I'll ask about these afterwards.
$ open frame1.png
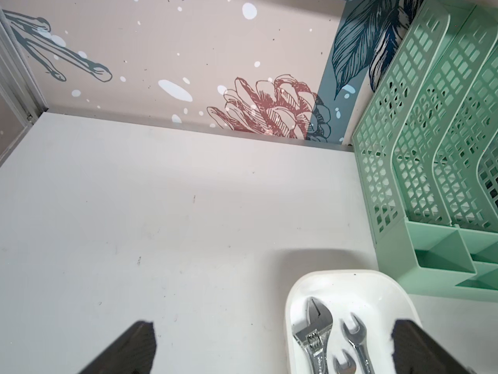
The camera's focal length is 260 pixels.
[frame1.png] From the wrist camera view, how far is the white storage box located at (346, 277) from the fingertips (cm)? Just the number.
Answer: 27.4
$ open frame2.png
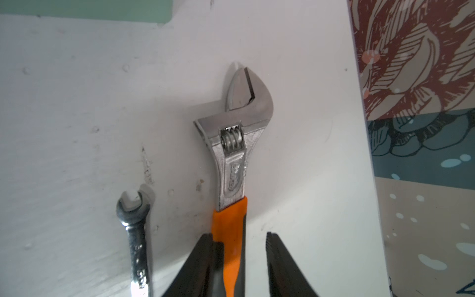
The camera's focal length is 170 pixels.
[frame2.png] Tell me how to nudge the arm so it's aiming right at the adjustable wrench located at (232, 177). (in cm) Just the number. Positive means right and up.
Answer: [-0.4, +2.8]
